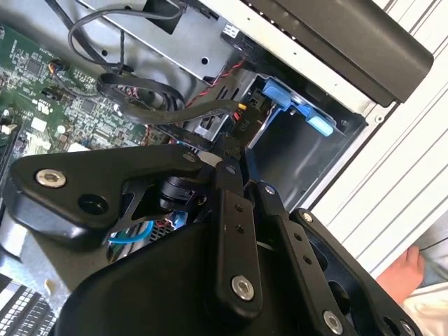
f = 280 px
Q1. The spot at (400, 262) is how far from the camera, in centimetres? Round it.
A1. 56cm

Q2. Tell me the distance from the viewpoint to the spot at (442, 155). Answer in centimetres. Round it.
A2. 35cm

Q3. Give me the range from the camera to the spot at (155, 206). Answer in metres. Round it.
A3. 0.11m

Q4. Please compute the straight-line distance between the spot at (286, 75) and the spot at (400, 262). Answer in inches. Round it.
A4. 23in

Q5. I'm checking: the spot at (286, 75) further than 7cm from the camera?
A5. yes

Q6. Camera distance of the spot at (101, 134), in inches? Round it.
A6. 12in

